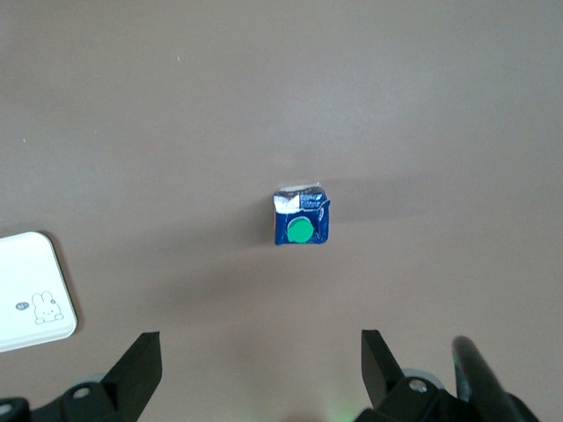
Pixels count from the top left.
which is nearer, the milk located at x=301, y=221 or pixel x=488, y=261 The milk located at x=301, y=221.
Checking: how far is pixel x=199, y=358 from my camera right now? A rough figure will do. 69 cm.
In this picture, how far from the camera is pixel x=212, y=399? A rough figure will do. 70 cm.
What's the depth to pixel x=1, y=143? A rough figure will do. 63 cm.
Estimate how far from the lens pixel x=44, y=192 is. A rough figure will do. 64 cm.
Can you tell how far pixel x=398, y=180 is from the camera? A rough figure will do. 62 cm.
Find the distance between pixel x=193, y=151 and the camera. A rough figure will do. 62 cm.
